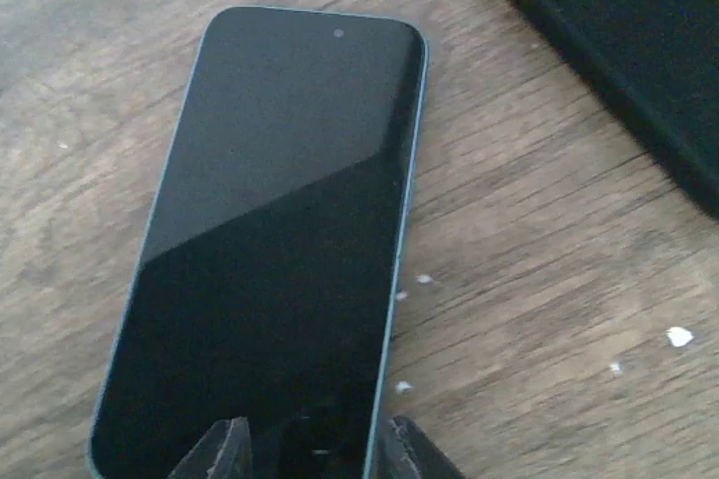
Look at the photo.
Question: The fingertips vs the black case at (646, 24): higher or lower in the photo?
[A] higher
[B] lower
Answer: B

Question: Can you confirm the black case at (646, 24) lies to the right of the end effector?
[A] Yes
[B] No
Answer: A

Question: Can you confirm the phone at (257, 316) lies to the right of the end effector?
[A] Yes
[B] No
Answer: B

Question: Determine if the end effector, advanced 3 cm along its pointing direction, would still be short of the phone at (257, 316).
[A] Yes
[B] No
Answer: A

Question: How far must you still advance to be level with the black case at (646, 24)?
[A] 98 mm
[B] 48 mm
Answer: A

